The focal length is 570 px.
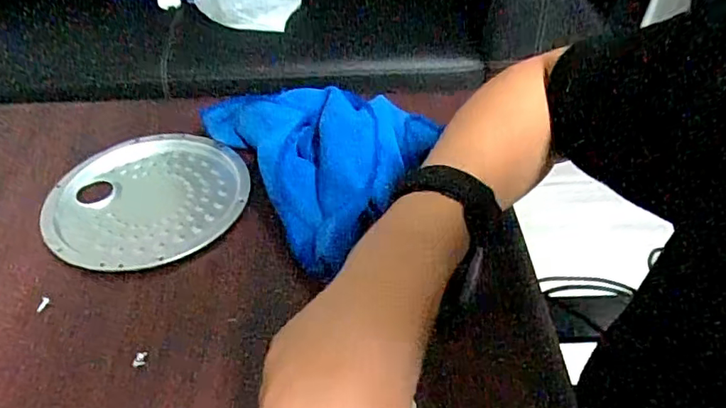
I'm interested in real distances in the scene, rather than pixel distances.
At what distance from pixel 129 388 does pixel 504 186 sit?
289 mm

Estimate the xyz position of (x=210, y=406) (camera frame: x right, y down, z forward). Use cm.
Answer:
(-10.0, 13.4, 37.2)

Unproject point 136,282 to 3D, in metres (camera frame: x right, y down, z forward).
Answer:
(-0.183, 0.063, 0.456)

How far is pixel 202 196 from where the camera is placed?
540 millimetres

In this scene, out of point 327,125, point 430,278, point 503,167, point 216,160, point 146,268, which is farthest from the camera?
point 216,160

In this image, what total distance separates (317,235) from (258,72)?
158.1cm

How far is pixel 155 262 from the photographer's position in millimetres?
467

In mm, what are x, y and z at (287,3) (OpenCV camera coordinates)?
(-233, -616, 1747)

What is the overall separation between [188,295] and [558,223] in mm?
396

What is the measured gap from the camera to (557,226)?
2.045 feet

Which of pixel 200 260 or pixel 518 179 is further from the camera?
pixel 200 260

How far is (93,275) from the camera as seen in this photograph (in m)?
0.461

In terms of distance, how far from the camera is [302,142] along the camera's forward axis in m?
0.512

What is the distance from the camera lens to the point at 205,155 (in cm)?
58.9

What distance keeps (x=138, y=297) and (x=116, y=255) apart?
0.192 ft

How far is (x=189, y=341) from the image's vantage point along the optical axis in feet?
1.347

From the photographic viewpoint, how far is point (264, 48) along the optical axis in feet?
5.899

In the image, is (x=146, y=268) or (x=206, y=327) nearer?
(x=206, y=327)

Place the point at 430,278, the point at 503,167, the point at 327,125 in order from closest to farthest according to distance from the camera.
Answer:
the point at 430,278 → the point at 503,167 → the point at 327,125

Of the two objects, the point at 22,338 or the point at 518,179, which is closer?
the point at 518,179

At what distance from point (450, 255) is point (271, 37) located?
1580mm

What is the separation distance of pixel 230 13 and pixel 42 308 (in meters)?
1.448

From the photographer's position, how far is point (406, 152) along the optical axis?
1.659 ft
